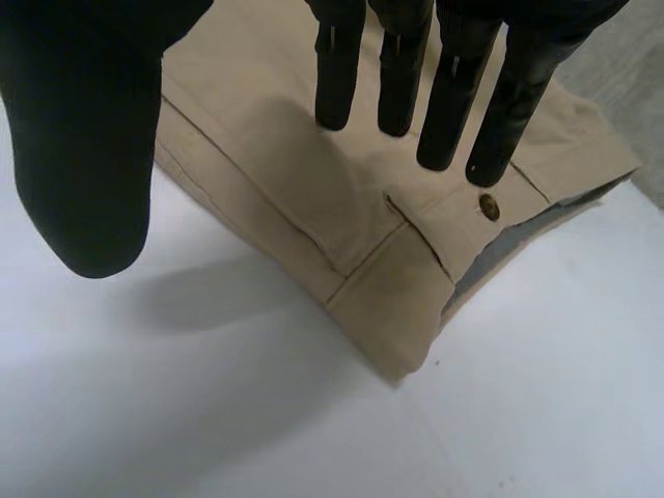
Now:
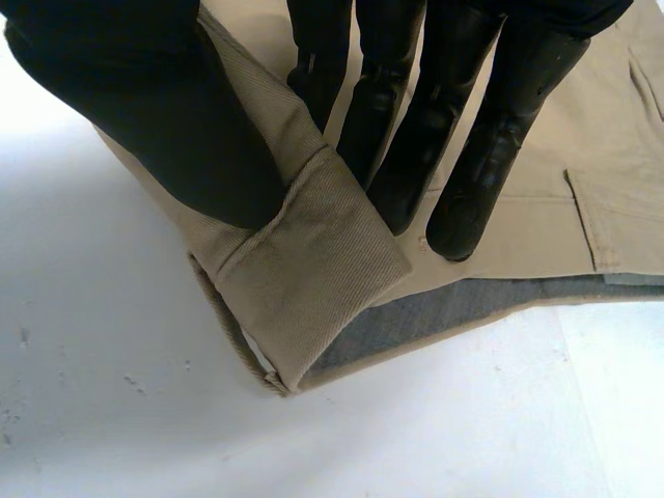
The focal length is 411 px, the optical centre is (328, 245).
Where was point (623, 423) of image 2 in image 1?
out of view
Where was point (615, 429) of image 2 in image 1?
out of view
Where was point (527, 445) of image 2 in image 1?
out of view
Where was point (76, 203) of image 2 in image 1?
out of view
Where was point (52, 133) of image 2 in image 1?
out of view
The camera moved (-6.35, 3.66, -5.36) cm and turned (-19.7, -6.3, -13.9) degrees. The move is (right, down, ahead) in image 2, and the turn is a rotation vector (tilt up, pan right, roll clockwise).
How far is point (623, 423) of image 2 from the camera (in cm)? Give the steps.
Match in image 1: out of view, so can't triangulate
Depth by eye ≈ 22.2 cm
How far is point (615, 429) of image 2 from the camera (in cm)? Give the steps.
Match in image 1: out of view, so can't triangulate
Depth by eye ≈ 21.9 cm
